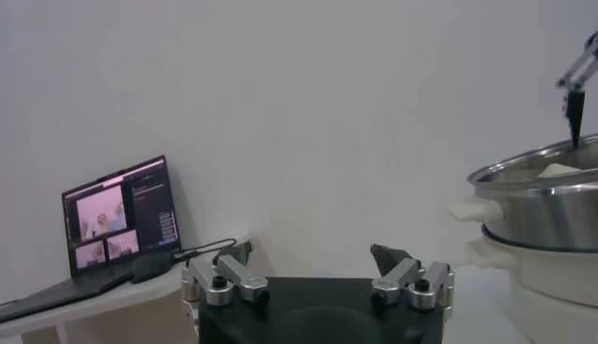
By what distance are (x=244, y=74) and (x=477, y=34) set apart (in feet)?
1.750

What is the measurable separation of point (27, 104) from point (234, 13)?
733mm

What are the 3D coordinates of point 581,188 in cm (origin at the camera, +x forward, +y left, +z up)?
(27.7, -25.6, -1.4)

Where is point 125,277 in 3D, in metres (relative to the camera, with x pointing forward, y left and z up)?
(0.576, 0.331, -0.196)

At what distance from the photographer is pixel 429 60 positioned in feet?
2.184

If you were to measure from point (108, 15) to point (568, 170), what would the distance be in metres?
1.113

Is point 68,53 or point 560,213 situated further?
point 68,53

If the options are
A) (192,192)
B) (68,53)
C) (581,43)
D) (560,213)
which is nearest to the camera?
(560,213)

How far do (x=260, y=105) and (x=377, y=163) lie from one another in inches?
12.49

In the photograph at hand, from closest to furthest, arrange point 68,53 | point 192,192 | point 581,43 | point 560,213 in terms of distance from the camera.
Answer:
point 560,213
point 581,43
point 192,192
point 68,53

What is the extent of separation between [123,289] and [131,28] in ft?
2.326

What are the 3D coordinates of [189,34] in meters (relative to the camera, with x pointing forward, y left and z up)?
(0.808, 0.294, 0.368)

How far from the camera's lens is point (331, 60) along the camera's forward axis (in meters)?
0.718

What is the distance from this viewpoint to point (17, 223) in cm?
97.7

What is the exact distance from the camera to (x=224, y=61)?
2.575 ft

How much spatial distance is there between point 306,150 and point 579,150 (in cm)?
49.5

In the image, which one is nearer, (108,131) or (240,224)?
(240,224)

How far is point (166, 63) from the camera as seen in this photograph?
827 millimetres

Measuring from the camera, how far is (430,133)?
0.671 m

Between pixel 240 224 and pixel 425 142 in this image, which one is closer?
pixel 425 142

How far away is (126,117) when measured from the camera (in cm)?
86.2

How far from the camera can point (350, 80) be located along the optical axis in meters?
0.708

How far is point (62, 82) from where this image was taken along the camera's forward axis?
0.915 metres
